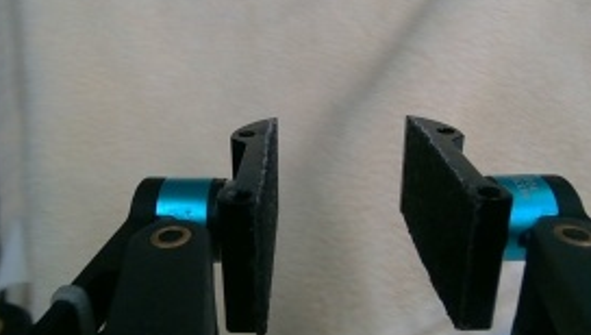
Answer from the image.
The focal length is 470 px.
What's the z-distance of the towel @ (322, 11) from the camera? 227 millimetres
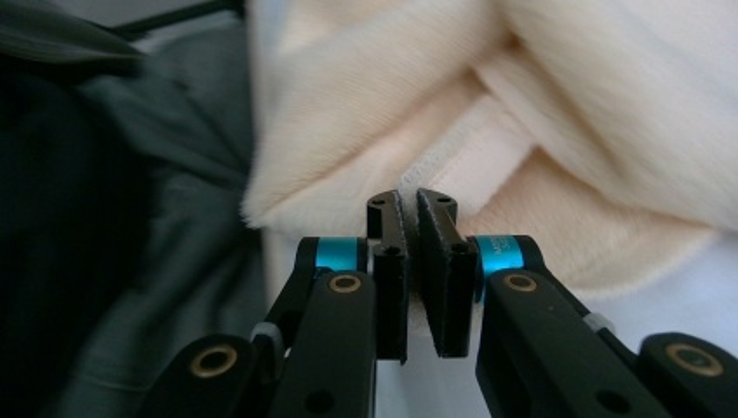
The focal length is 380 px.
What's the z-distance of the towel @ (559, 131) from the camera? 128 millimetres
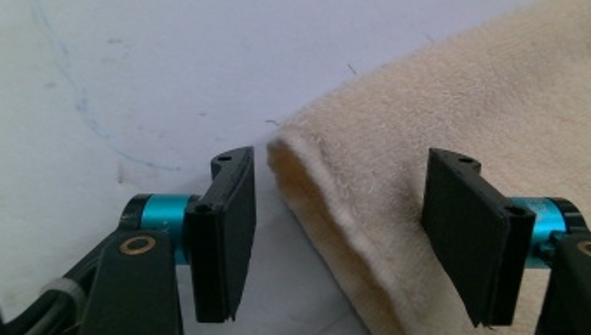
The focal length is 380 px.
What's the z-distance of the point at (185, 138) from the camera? 119 millimetres
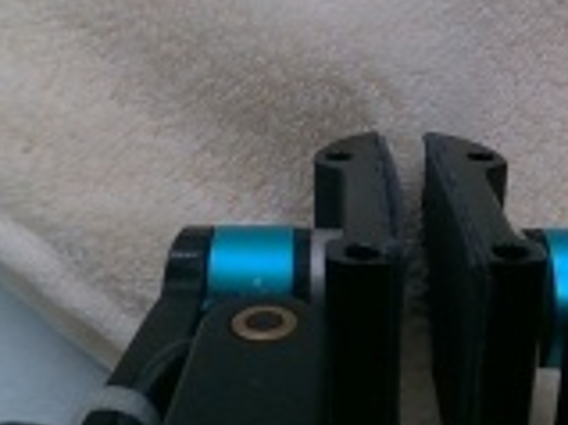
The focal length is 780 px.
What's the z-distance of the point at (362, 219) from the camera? 84 millimetres
